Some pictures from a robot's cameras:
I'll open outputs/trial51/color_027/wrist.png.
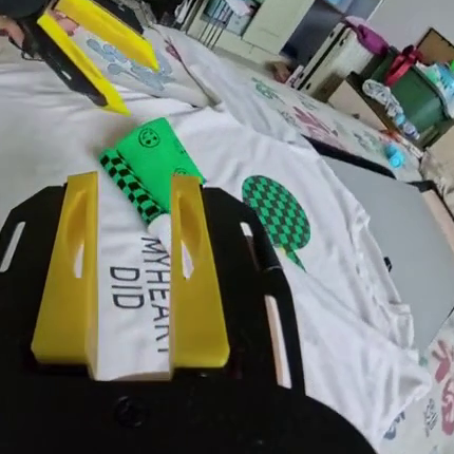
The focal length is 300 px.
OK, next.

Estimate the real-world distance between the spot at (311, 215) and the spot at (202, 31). About 235 centimeters.
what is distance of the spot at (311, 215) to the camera About 56 centimeters.
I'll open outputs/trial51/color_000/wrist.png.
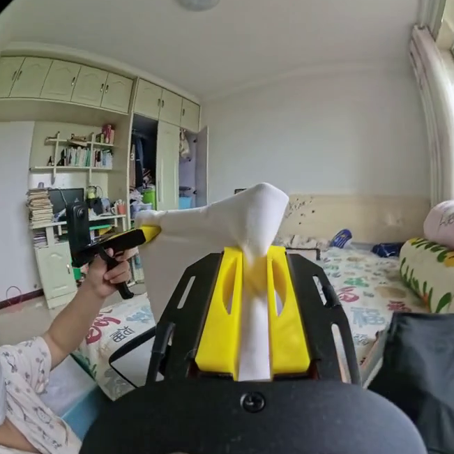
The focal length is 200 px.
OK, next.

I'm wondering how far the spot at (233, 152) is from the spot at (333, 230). About 202 centimeters.
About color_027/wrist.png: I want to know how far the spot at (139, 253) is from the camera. About 29 centimeters.
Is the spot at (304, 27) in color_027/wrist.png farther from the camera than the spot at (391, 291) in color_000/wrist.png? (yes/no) Yes.
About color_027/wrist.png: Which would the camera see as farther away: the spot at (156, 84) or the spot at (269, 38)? The spot at (269, 38).
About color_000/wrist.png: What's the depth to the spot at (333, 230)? About 233 centimeters.
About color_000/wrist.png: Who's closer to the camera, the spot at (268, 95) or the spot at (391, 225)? The spot at (391, 225).
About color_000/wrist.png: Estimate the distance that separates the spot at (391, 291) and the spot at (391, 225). About 159 centimeters.
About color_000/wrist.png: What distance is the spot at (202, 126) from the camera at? About 357 centimeters.
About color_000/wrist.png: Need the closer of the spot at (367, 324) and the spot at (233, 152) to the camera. The spot at (367, 324).
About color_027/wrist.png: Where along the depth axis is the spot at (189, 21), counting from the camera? About 210 centimeters.
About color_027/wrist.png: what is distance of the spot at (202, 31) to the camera About 222 centimeters.
